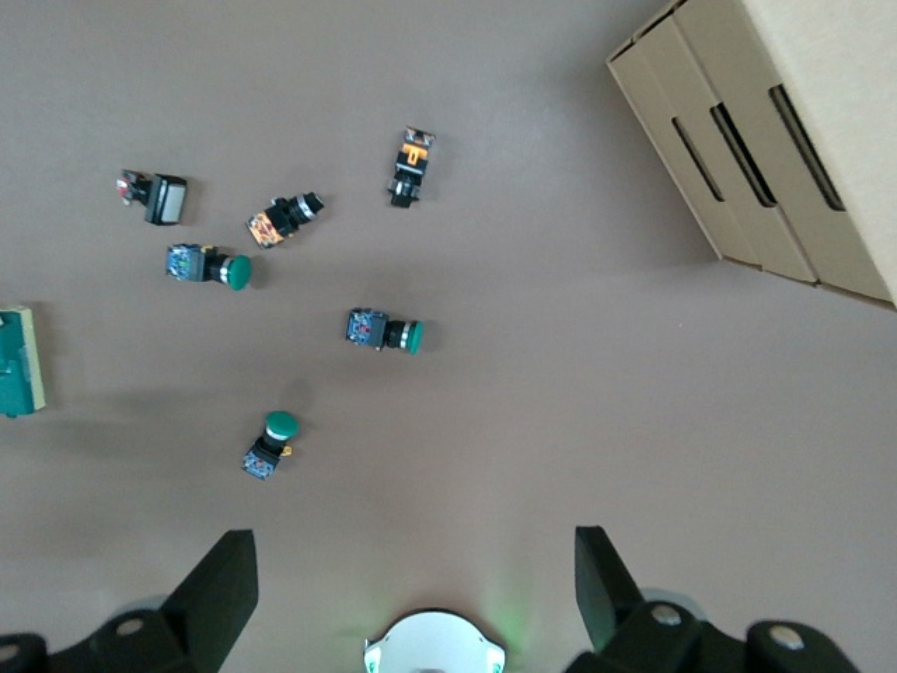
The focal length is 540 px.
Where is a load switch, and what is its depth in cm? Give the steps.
Location: (17, 362)
Opposite edges: (23, 307), (23, 415)
Size in the image = 415 - 307 = 108 px
Physical size: about 12.4 cm
Distance = focal length * physical size / size in the image = 540 * 12.4 / 108 = 62.0 cm
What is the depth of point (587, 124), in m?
0.550
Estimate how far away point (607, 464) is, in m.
0.657
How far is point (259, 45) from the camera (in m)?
0.533
